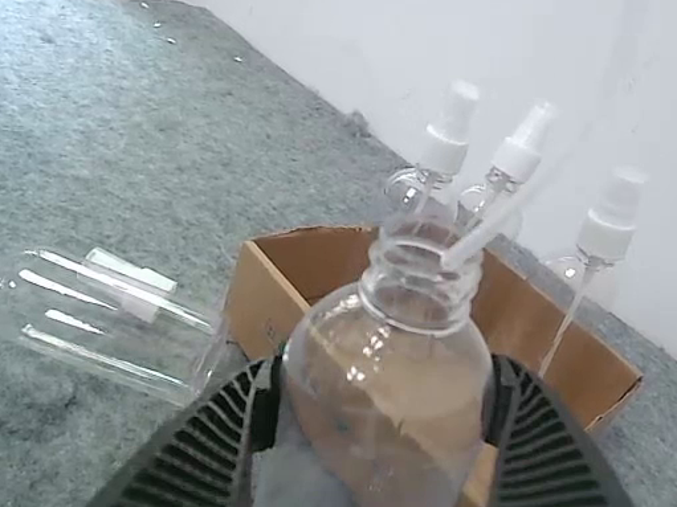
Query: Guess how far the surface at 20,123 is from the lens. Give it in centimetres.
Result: Around 40.3 centimetres.
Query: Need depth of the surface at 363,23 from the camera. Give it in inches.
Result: Around 23.1 inches.
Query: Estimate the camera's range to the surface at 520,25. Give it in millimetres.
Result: Around 480 millimetres.
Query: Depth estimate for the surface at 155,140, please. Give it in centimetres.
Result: Around 44.4 centimetres.
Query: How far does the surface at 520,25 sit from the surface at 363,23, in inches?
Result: Around 6.6 inches.
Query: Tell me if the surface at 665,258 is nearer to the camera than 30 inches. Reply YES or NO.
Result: YES.
